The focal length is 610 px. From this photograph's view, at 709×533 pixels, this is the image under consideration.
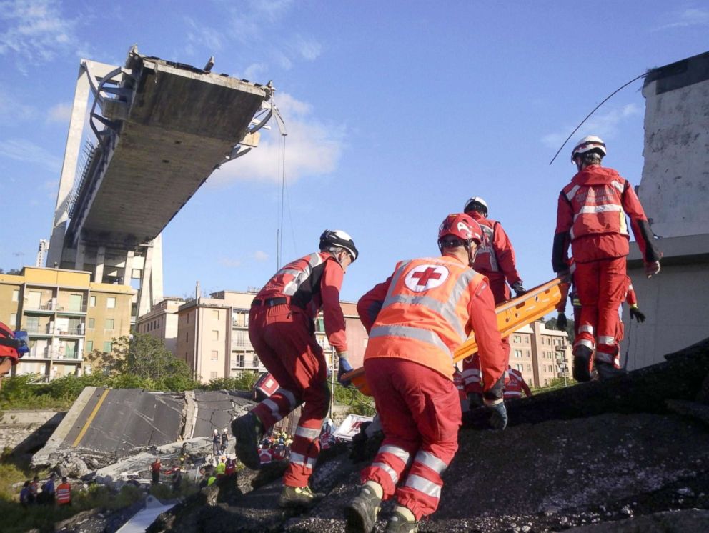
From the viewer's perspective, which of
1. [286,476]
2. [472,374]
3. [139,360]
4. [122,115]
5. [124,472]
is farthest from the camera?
[139,360]

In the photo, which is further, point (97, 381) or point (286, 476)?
point (97, 381)

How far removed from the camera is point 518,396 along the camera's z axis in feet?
19.1

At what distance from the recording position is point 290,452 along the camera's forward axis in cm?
428

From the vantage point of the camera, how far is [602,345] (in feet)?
14.8

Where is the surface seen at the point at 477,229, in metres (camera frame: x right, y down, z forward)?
(0.76, -0.23, 3.78)

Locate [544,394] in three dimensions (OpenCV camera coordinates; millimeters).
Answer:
(1227, 830, 3969)

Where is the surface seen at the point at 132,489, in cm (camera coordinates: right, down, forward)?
(-490, 493, 1355)

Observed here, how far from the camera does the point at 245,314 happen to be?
66.8 meters

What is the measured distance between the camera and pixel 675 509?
262 cm

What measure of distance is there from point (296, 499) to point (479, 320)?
1.72m

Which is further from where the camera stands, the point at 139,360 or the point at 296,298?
the point at 139,360

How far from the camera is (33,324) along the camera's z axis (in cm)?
5309

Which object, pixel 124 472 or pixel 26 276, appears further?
pixel 26 276

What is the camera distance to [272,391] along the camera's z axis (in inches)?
214

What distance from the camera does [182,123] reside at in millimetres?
39781

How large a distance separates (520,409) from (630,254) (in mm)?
3976

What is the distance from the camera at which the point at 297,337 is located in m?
4.39

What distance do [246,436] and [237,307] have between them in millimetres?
62361

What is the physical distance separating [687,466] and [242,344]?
6313 cm

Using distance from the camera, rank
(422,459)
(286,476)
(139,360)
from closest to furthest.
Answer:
(422,459) → (286,476) → (139,360)

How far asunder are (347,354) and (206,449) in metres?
20.1

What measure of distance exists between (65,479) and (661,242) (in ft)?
48.1
